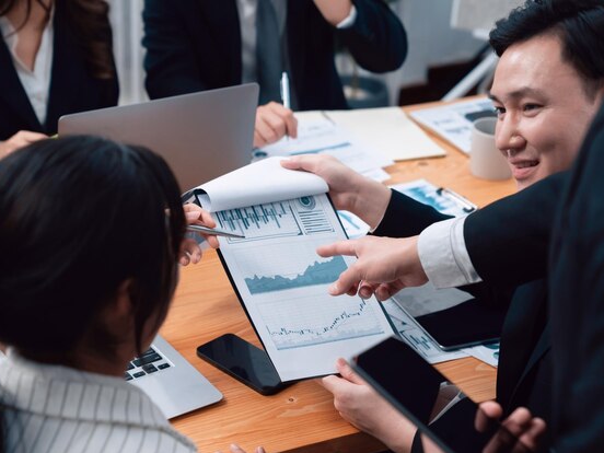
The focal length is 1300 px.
If I'm looking through this camera, how far away is the printed report document seen at [290, 267]? Spell it out.
Answer:
one hundred sixty-five centimetres
Estimate how far the tablet seen at [452, 316] lies from the printed report document seen at [290, 267] in the physical scene. Spell it out.
Answer:
twenty-four centimetres
What would a ruler say the printed report document seen at [290, 267] is, lengthwise? Spell it out.
Answer:
twenty-eight centimetres
